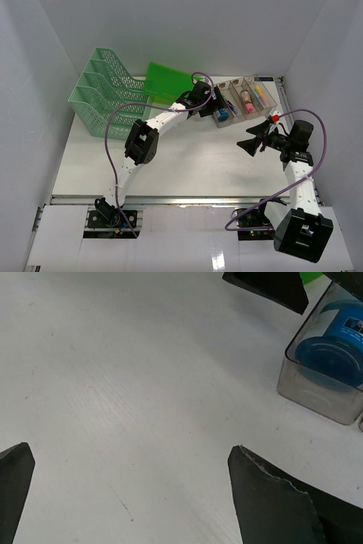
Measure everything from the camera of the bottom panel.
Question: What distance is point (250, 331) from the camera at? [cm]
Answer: 41.5 cm

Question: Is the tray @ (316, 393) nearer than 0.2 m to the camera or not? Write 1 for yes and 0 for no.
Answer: 0

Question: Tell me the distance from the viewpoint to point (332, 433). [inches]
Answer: 13.8 in

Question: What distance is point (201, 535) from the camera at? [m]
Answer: 0.314 m

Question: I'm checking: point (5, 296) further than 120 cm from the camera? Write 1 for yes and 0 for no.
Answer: 0

